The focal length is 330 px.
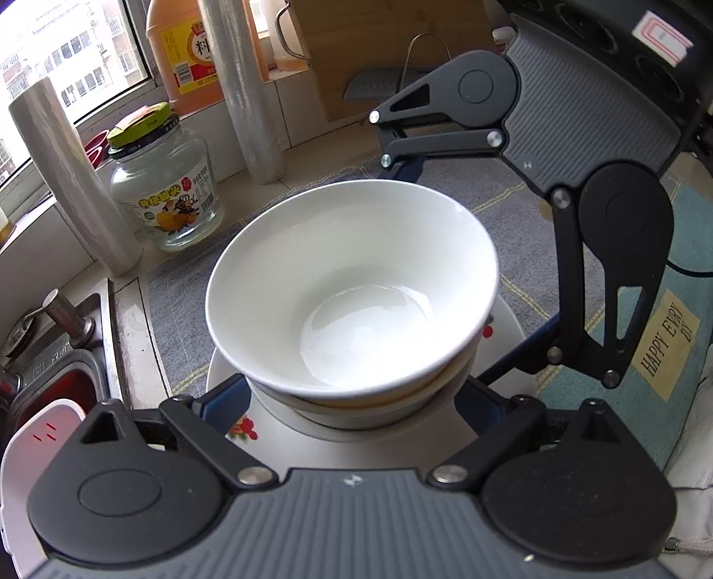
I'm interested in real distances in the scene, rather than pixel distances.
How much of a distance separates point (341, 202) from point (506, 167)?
308 mm

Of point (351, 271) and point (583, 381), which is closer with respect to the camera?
point (351, 271)

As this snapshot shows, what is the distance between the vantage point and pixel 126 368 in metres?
0.244

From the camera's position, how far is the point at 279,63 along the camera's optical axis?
365mm

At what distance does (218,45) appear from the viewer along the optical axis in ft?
0.828

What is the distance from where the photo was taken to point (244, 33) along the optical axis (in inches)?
10.05

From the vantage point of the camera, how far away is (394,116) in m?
0.136

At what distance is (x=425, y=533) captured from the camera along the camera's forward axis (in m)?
0.043

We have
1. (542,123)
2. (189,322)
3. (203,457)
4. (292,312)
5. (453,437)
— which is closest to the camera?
(203,457)

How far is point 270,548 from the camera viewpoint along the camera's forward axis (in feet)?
0.129

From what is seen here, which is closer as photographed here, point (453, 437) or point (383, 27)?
point (453, 437)

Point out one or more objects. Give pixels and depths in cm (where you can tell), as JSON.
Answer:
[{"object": "white fruit-print plate", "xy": [267, 438], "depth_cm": 18.4}, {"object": "fruit-patterned white plate", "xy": [250, 422]}, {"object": "grey-blue cloth mat", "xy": [512, 200], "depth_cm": 31.3}, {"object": "glossy white ceramic bowl", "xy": [351, 285], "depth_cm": 15.2}]

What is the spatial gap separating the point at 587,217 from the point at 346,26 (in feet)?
1.303

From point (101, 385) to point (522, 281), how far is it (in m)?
0.378

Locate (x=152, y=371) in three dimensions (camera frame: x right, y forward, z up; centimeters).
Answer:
(-16.8, 23.7, -6.0)

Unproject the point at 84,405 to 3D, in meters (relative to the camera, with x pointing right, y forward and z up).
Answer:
(-0.257, 0.228, -0.101)

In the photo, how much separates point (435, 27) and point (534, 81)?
1.399ft

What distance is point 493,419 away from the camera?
0.096 meters
